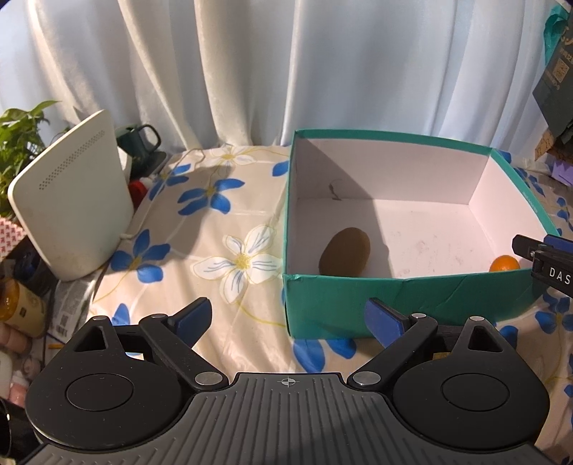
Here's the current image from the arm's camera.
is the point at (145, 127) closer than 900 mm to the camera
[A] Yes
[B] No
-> [A]
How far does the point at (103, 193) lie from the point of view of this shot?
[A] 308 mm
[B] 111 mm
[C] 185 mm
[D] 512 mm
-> [A]
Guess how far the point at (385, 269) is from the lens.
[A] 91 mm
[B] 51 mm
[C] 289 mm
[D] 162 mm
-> [C]
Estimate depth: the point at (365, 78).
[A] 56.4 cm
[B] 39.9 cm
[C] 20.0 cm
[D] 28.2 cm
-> [B]
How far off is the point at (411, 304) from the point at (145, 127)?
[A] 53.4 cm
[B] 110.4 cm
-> [A]
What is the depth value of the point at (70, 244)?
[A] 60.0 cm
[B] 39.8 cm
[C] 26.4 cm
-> [C]
